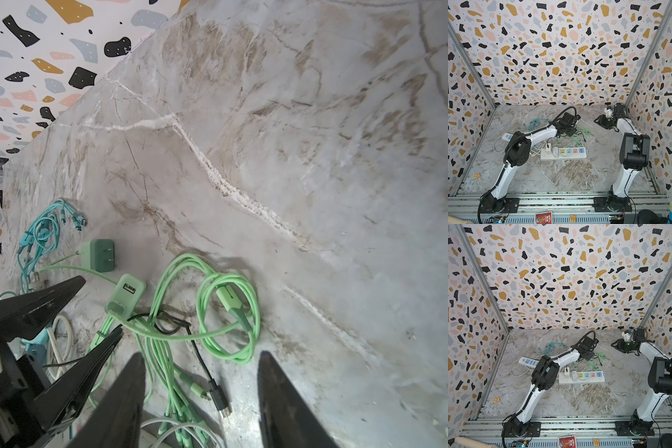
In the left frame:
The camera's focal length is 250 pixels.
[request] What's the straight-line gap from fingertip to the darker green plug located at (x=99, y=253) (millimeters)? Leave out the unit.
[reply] 265
